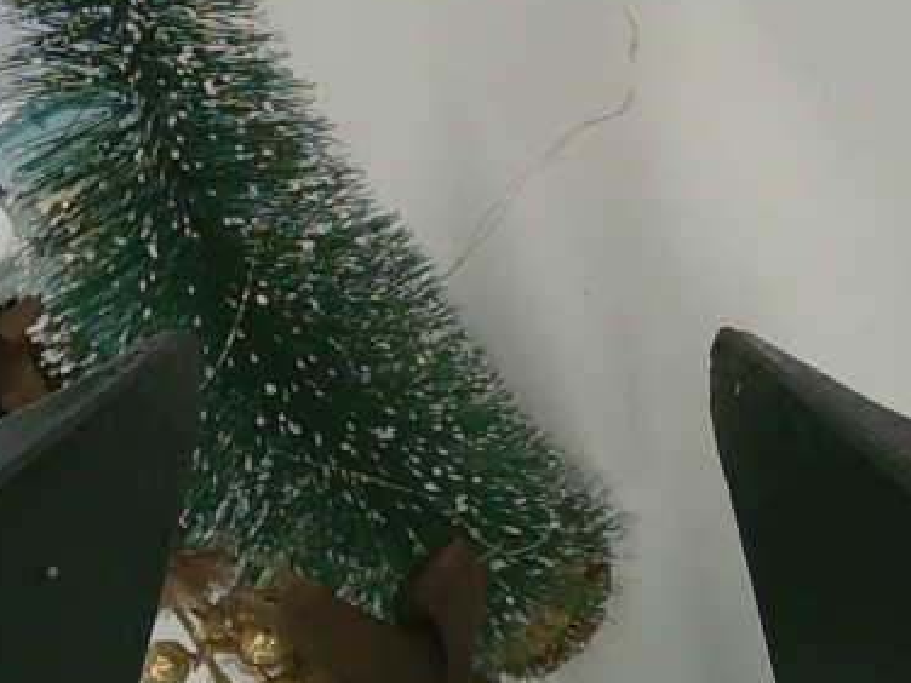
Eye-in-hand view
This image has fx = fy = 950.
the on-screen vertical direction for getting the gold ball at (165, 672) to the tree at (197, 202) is up
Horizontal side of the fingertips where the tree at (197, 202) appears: left
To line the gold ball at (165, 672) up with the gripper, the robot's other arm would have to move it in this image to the right.
